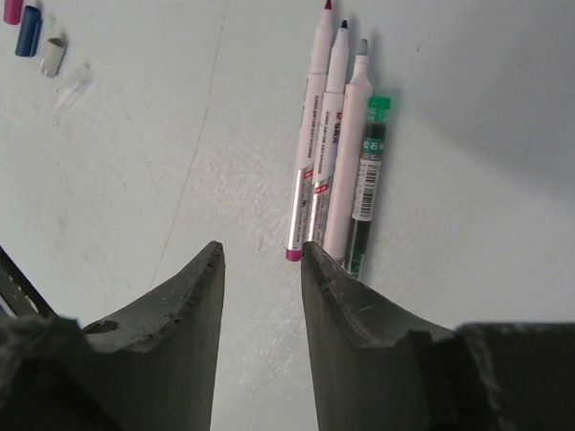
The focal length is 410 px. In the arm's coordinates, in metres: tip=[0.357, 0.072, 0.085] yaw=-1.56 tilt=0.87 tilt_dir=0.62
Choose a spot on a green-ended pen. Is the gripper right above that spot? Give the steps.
Green-ended pen: pixel (368, 176)
Going straight down, the gripper lands at: (339, 213)
Gap right in the image ≈ 0.013 m
Gap up in the image ≈ 0.019 m
Image right, in the arm's axes = (cos(yaw), sin(yaw)) = (cos(-1.56), sin(-1.56)) = (0.011, -1.000)
Image up, in the arm's axes = (-sin(yaw), cos(yaw)) = (1.000, 0.011)
Move = gap right × image right + gap up × image up = 0.013 × (0.011, -1.000) + 0.019 × (1.000, 0.011) = (0.019, -0.013) m
New position = tip + move = (0.357, 0.072) + (0.019, -0.013) = (0.376, 0.059) m
Distance to move = √(0.019² + (-0.013)²) = 0.023 m
Lined up (within 0.02 m)? 0.023 ≥ 0.02, so no
